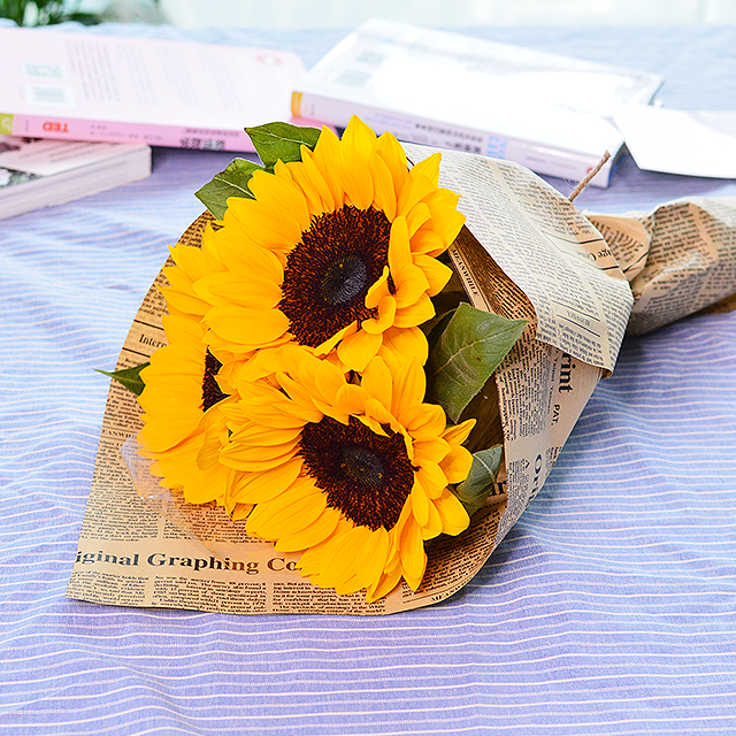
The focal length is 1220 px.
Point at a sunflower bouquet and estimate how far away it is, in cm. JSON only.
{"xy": [323, 359], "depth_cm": 54.8}
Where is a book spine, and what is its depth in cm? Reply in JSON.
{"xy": [454, 138], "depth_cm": 98.9}
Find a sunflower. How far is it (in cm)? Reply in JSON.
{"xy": [331, 253], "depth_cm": 56.2}
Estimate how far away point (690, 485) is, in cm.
68.3
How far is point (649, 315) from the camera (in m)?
0.764
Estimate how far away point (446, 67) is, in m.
1.121
